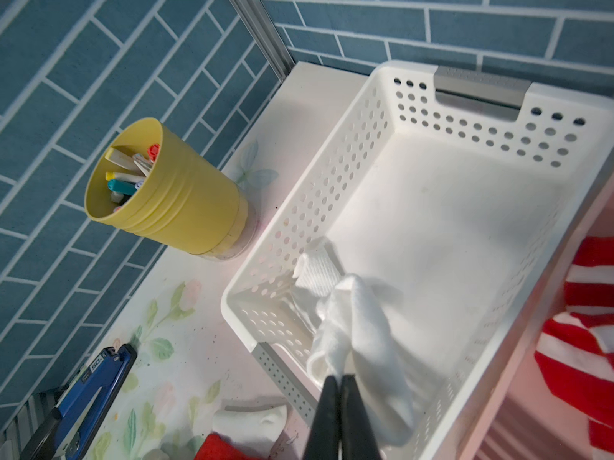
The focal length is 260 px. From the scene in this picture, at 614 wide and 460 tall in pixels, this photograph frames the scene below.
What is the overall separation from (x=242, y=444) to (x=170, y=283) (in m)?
0.259

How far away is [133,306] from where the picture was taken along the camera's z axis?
1.529ft

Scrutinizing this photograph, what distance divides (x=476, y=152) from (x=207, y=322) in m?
0.405

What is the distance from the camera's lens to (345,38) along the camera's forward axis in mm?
376

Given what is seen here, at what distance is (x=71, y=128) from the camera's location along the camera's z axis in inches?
15.31

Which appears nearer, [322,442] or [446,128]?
[322,442]

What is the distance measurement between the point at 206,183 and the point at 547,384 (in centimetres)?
36.6

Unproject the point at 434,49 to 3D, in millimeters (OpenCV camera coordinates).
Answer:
(148, -194, 290)

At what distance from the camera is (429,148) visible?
30.9 cm

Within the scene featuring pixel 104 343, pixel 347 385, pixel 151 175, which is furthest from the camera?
pixel 104 343

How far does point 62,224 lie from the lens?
0.424 meters

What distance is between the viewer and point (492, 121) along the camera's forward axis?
23.6 cm

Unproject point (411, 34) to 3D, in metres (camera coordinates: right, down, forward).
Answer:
(0.124, -0.212, 0.296)

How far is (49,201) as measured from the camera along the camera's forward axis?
1.326 ft

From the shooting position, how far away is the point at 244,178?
459mm

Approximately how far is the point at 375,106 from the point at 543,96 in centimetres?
15.3

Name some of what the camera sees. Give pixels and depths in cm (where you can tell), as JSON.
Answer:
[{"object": "white sock", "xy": [365, 339]}, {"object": "white basket", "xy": [344, 159], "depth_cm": 29.4}]

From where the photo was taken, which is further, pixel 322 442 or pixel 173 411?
pixel 173 411
